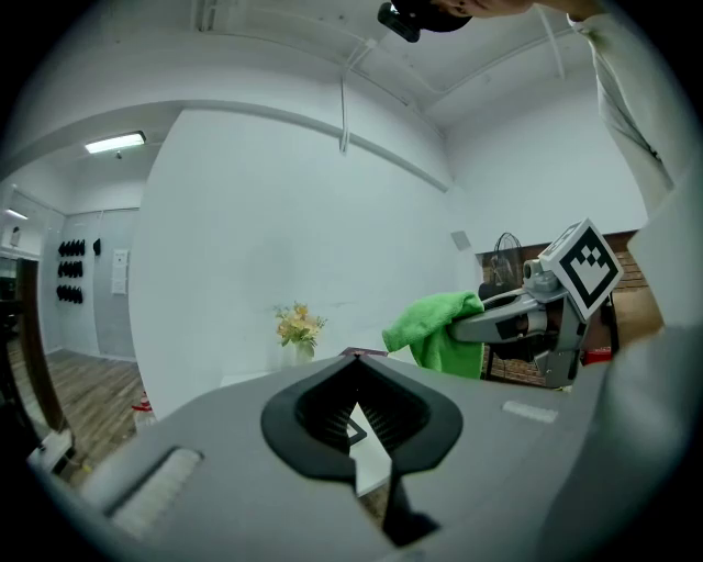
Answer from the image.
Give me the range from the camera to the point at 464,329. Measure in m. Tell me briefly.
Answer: The z-distance from the camera to the point at 464,329 is 0.157 meters.
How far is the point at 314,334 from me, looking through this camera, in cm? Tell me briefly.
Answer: The distance from the camera to the point at 314,334 is 50.6 centimeters.
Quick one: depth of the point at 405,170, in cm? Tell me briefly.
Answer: The estimated depth of the point at 405,170 from the camera is 123.4 centimeters.
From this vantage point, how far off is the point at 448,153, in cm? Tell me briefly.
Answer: Measured from the camera, the point at 448,153 is 162.4 centimeters away.
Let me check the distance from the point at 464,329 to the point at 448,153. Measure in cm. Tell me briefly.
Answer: The real-world distance between the point at 464,329 and the point at 448,153 is approximately 245.5 centimeters.
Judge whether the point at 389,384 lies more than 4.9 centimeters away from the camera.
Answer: Yes
